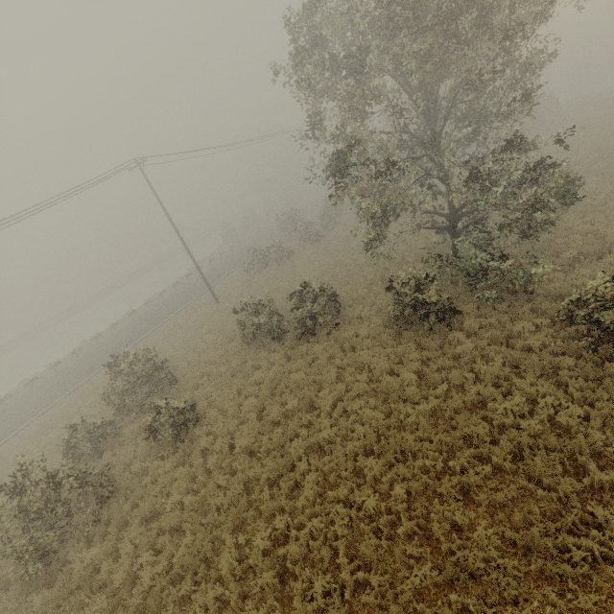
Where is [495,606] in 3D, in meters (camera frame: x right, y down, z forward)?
(3.63, 5.77, 5.91)

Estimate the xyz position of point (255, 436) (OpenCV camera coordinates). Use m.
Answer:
(-1.99, 5.00, 11.91)

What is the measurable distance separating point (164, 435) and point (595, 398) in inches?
566

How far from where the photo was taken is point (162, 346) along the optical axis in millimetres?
23234

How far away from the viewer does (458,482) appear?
7.81m

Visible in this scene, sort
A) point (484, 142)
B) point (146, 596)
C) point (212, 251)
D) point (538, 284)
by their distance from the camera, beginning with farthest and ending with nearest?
point (212, 251) → point (484, 142) → point (538, 284) → point (146, 596)

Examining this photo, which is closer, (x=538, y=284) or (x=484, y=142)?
(x=538, y=284)

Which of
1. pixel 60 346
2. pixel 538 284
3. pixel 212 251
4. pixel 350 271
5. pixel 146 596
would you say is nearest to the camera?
pixel 146 596

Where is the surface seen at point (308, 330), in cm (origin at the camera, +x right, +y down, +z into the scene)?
(8, 127, 1664)

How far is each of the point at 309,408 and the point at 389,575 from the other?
5.86 m

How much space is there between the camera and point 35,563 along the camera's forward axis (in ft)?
32.1

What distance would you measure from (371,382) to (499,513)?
5.76 metres

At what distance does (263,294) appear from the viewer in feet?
79.2

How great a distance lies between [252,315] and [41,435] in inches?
610

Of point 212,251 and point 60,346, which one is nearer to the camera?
point 60,346

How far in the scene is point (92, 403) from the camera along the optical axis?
1923cm

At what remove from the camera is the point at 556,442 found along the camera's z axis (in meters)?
7.57

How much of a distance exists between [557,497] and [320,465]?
5.97 m

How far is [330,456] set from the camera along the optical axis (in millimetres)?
9734

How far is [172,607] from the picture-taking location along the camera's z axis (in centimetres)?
768

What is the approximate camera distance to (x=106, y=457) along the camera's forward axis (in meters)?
13.8

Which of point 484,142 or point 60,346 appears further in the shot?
point 60,346
